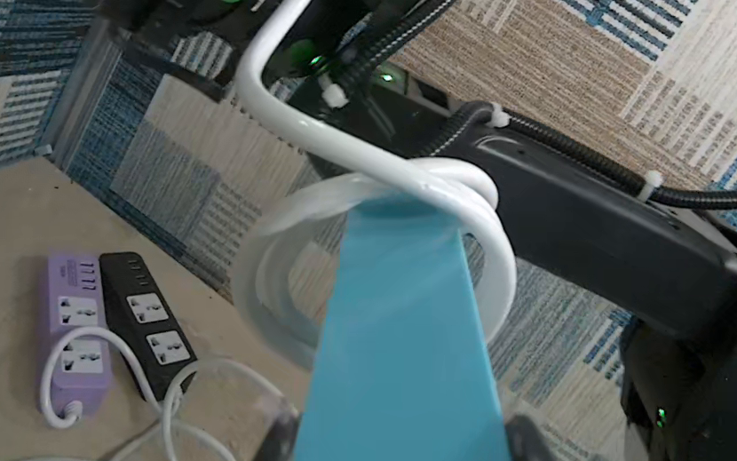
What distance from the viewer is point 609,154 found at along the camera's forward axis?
0.652m

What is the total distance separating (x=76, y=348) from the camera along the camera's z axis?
56.3 centimetres

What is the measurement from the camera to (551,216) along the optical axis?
0.990ft

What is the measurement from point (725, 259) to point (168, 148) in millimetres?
657

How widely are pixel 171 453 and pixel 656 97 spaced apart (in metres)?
0.574

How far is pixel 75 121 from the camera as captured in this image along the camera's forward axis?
0.786 metres

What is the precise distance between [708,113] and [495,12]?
0.253 metres

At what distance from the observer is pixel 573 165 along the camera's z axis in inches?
12.31

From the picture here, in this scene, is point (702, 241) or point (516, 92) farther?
point (516, 92)

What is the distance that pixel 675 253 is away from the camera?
312 millimetres

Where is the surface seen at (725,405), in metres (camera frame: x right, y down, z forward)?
(0.190, 0.084, 0.328)

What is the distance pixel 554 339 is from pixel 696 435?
1.350ft

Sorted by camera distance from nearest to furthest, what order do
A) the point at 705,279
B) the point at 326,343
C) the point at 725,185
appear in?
the point at 326,343
the point at 705,279
the point at 725,185

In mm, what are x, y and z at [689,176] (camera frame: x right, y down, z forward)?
(356, -57, 641)

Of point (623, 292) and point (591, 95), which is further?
point (591, 95)

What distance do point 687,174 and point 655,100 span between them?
8.6 cm

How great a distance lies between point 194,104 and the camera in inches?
29.79

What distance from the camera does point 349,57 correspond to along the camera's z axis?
0.274 meters

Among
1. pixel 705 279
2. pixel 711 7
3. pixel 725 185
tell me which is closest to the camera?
pixel 705 279

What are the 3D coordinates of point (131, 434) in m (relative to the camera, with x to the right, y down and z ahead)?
(-0.202, 0.157, 0.572)

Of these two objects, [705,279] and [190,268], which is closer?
[705,279]

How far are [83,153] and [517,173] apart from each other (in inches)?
27.06

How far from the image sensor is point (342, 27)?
0.930 ft
